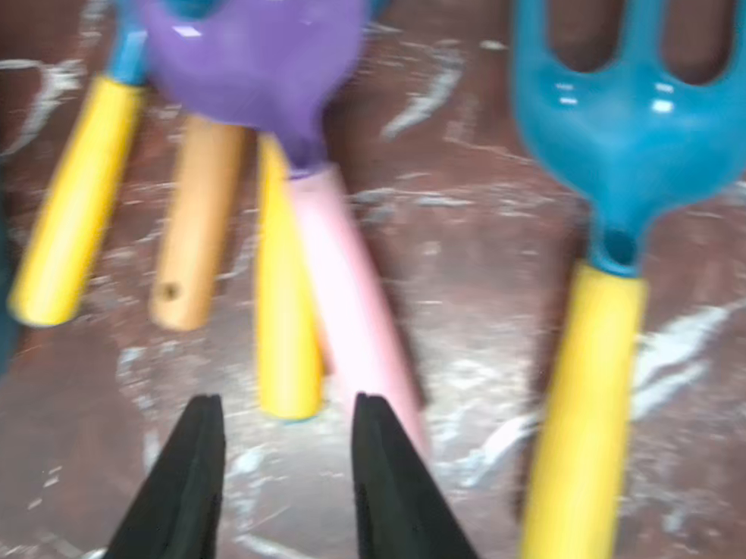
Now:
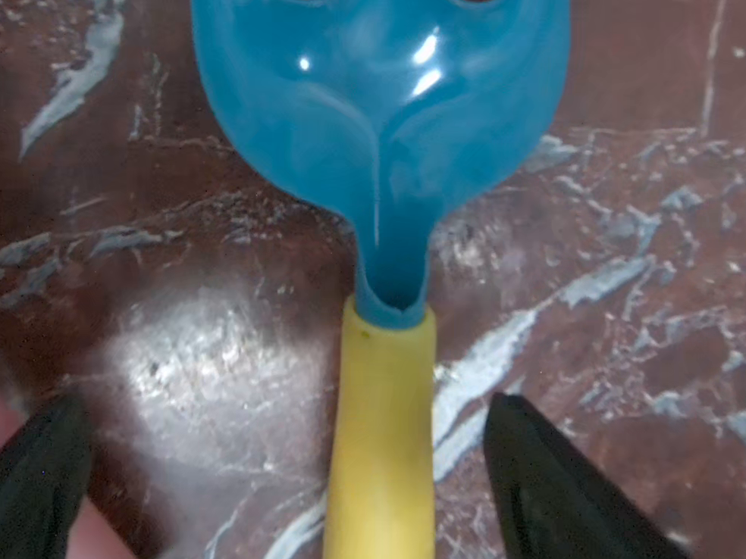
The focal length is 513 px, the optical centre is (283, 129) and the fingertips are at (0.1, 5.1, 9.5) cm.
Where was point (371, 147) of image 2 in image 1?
[610, 161]
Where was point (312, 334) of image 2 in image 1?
[546, 287]
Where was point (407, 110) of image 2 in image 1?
[638, 144]
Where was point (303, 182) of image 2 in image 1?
[563, 172]
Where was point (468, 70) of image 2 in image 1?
[684, 125]
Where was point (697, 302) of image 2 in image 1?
out of view
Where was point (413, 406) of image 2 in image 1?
[625, 337]
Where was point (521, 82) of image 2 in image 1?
[723, 138]
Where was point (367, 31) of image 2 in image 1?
[615, 94]
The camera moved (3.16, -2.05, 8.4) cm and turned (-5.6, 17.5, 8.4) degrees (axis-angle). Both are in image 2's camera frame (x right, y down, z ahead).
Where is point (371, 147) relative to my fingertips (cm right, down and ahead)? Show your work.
In image 1: (610, 161)
Lens distortion: small
Corrected for the turn = (610, 161) rotated by (5.6, -17.5, -8.4) degrees = (419, 78)
Shift in y = 78 - 147 = -69 px
Pixels from centre = 78 - 129 = -51 px
Depth = (focal length * move down - pixels from centre * move ahead) / shift = (513 * (-2.05) - (-51) * 8.4) / (-69) = (-1051.65 - (-428.4)) / (-69) = -623.25 / (-69) = 9.0 cm
Right of the camera = (x - centre x) * depth / focal length = (371 - 283) * 9.0 / 513 = 1.5 cm
Down from the camera = (y - centre y) * depth / focal length = (147 - 129) * 9.0 / 513 = 0.3 cm
From the fingertips = (right, down, depth) - fingertips = (1.5, 0.3, 9.0) - (0.1, 5.1, 9.5) = (1.4, -4.8, -0.5) cm
Between the fingers? no
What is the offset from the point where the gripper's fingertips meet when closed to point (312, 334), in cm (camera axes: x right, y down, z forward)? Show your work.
In image 1: (546, 287)
Lens distortion: small
Corrected for the turn = (546, 287) rotated by (5.6, -17.5, -8.4) degrees = (381, 196)
Shift in y = 196 - 334 = -138 px
Pixels from centre = 196 - 129 = 67 px
Depth = (focal length * move down - pixels from centre * move ahead) / shift = (513 * (-2.05) - 67 * 8.4) / (-138) = (-1051.65 - 562.8) / (-138) = -1614.45 / (-138) = 11.7 cm
Right of the camera: about 0.7 cm
Down from the camera: about 4.4 cm
From the fingertips = (right, down, depth) - fingertips = (0.7, 4.4, 11.7) - (0.1, 5.1, 9.5) = (0.6, -0.7, 2.2) cm
Between the fingers? no
